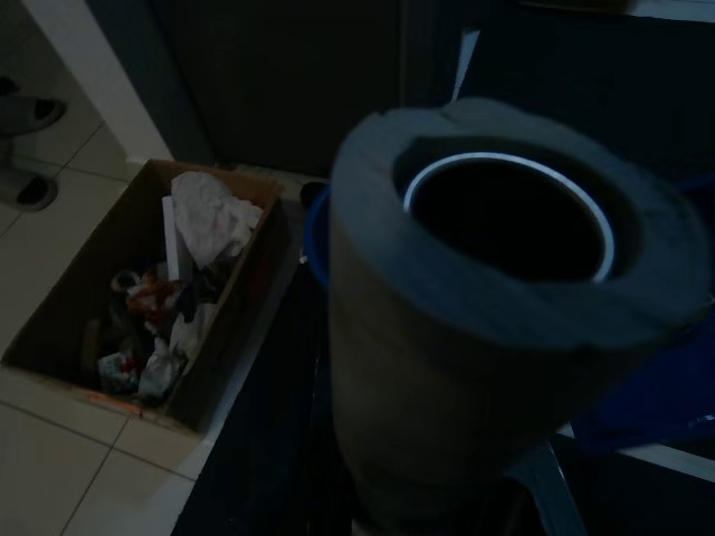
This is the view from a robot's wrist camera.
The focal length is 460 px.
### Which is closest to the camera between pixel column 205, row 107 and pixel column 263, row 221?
Pixel column 263, row 221.

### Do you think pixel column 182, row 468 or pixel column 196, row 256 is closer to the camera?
Pixel column 182, row 468.

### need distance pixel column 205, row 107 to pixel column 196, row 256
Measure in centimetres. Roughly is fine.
35 centimeters.

